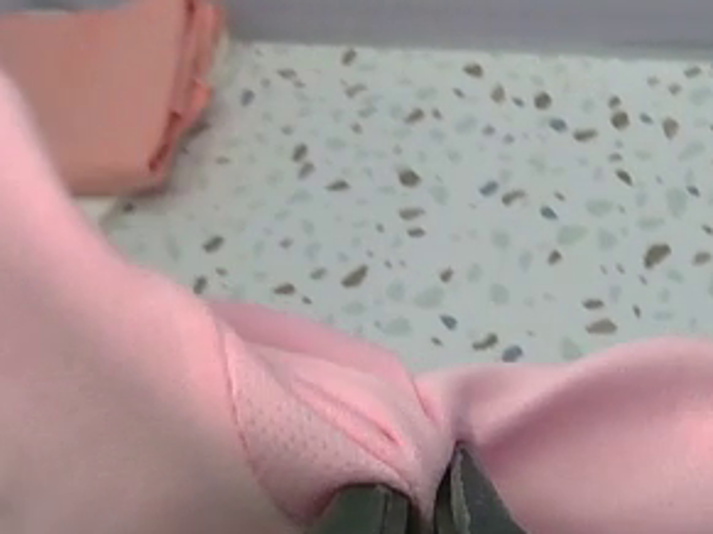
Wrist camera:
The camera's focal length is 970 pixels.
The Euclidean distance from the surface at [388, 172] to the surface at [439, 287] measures 13.2 cm.
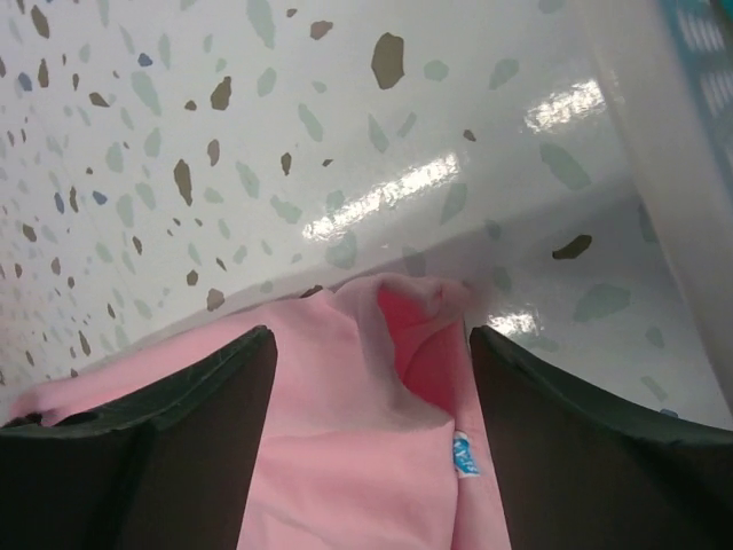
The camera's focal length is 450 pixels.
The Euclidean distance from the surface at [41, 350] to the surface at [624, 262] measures 51.5 cm.
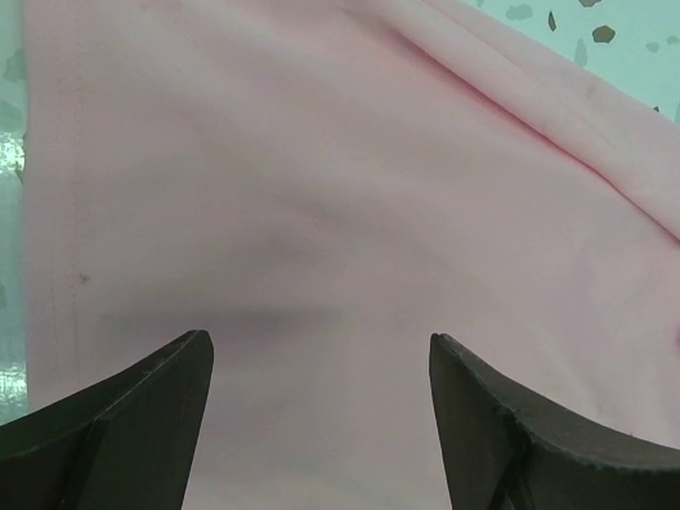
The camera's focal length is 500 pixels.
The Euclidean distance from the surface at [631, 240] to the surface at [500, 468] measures 22.4 cm.
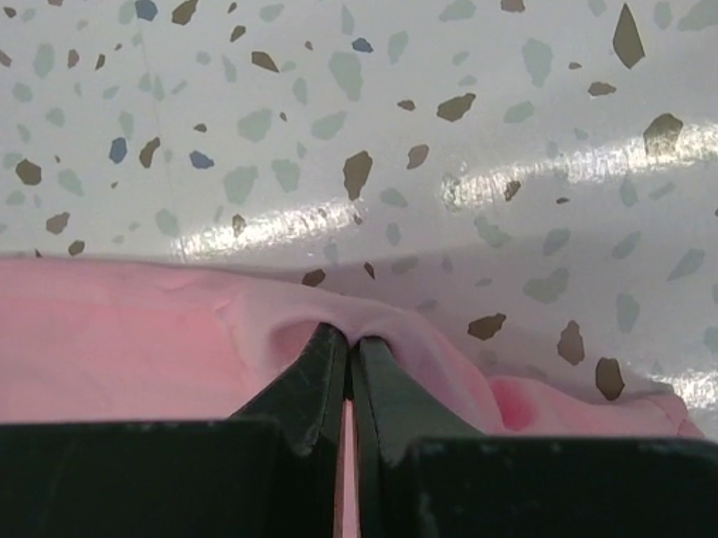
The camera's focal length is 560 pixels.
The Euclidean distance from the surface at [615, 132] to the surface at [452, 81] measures 7.8 cm.
